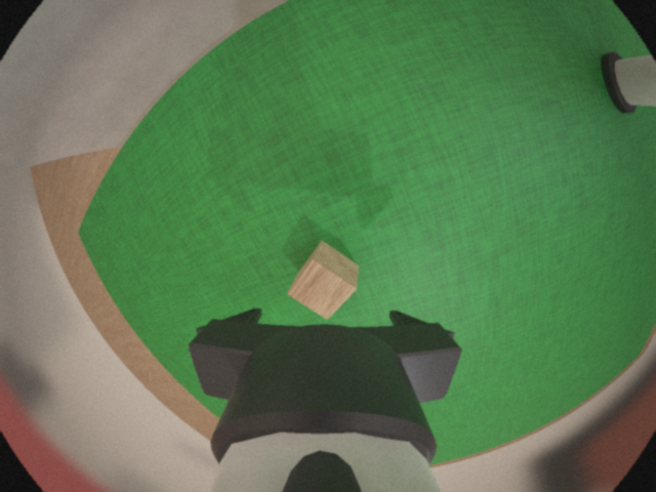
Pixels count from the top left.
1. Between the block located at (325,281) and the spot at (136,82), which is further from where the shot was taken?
The spot at (136,82).
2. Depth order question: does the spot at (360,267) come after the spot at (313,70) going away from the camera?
Yes.
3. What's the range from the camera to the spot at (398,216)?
216 mm.
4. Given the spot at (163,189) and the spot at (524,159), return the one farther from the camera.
The spot at (163,189).
